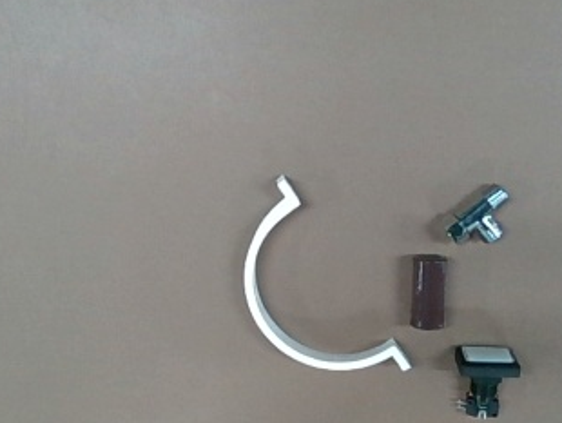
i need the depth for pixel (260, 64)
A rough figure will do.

The depth is 60 centimeters.

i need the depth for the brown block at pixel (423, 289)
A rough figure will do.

The depth is 60 centimeters.

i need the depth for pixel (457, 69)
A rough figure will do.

The depth is 59 centimeters.

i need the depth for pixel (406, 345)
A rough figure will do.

The depth is 63 centimeters.

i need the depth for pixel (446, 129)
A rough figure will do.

The depth is 60 centimeters.

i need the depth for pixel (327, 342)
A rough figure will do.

The depth is 63 centimeters.

